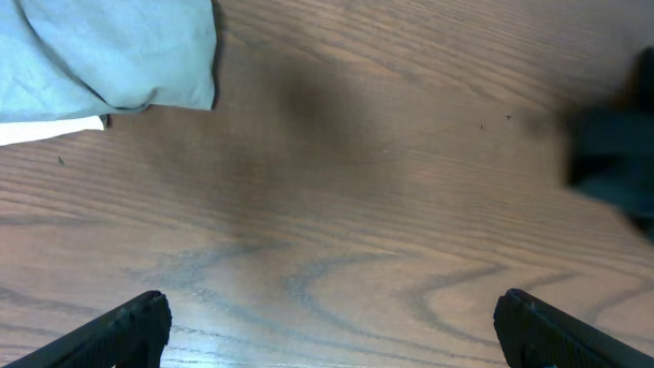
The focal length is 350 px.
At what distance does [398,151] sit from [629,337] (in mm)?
310

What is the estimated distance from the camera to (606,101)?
1.352 feet

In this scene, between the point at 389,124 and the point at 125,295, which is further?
the point at 389,124

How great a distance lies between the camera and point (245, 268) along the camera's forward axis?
29.3 cm

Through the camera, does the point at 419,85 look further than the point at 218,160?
Yes

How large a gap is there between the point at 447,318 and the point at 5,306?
351mm

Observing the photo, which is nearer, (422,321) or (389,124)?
(422,321)

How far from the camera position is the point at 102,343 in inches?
2.73

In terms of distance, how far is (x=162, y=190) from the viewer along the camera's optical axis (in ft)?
0.96

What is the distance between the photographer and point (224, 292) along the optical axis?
286mm

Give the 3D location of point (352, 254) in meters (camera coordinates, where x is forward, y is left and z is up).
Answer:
(0.313, -0.023, -0.064)

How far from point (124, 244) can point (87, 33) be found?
0.514ft

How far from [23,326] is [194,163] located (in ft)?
0.55

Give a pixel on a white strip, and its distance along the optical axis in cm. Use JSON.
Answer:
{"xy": [42, 132], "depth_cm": 27.6}

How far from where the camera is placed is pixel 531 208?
36.0cm

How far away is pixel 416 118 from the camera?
35.5 cm

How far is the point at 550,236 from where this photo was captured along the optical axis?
358 millimetres

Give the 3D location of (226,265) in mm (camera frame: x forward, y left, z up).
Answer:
(291, 84, -68)
